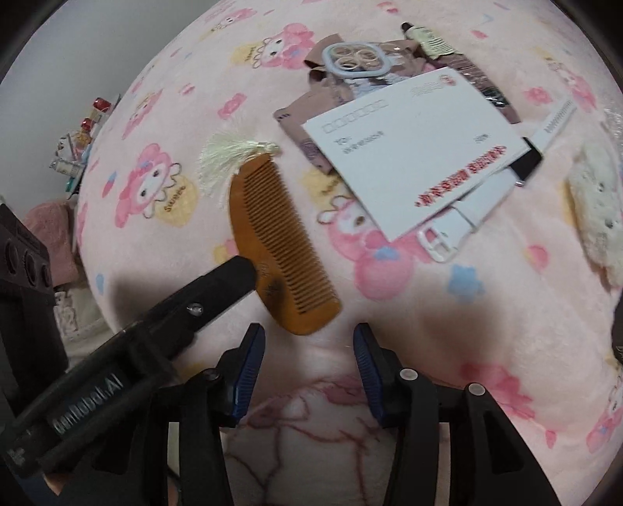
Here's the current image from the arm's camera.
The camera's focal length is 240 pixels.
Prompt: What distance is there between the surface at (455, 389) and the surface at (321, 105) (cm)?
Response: 18.1

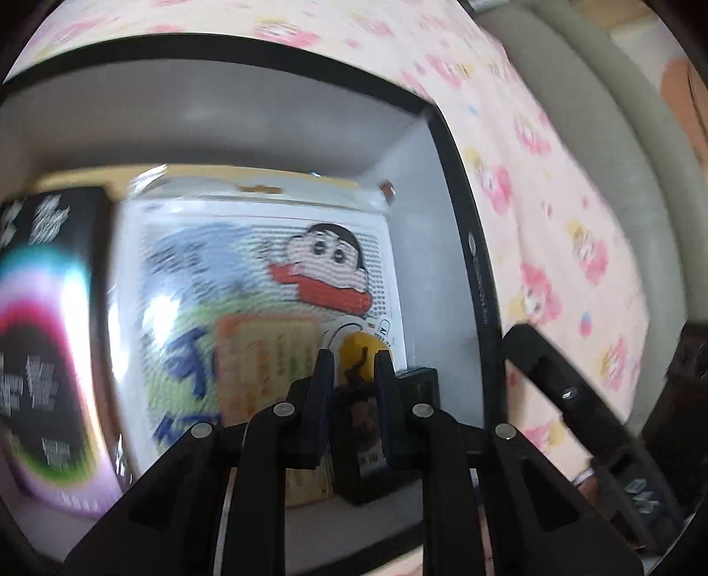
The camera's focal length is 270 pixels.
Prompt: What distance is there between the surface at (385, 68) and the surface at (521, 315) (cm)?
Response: 36.6

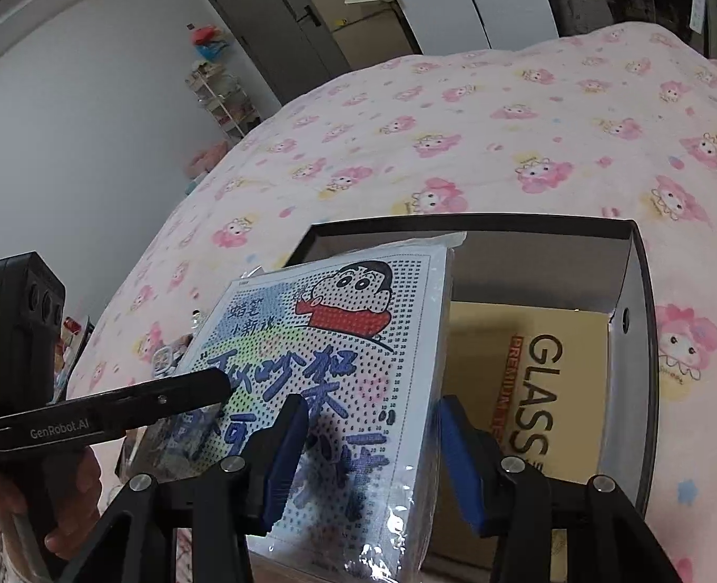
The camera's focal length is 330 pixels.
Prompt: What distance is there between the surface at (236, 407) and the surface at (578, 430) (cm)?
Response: 19.6

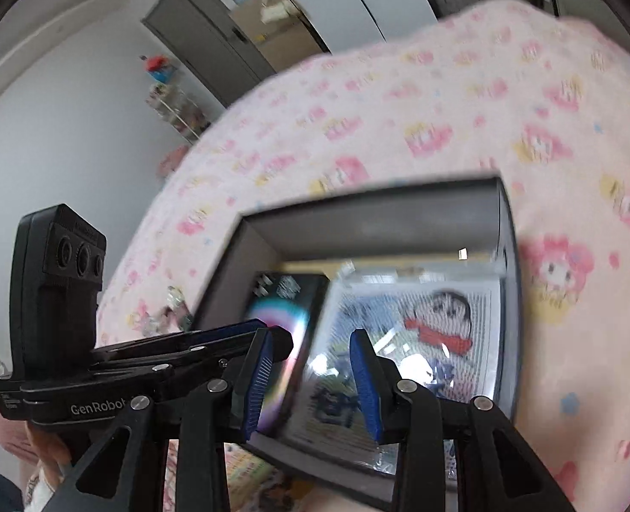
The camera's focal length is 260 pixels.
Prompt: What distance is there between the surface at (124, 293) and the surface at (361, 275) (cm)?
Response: 73.6

